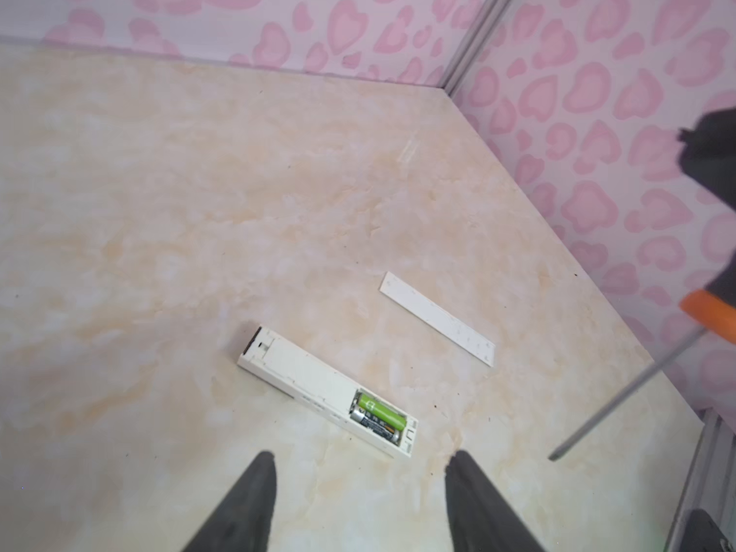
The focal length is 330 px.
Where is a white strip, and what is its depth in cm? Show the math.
Pixel: (449, 326)
Edge pixels: (383, 280), (493, 356)
Apparent size = √((493 - 383)² + (356 - 280)²) = 134 px
True size ≈ 15.0 cm
Distance from the camera = focal length × true size / apparent size = 330 × 15.0 / 134 = 36.9 cm
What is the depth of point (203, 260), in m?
0.289
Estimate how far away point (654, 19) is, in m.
0.479
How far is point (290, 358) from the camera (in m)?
0.253
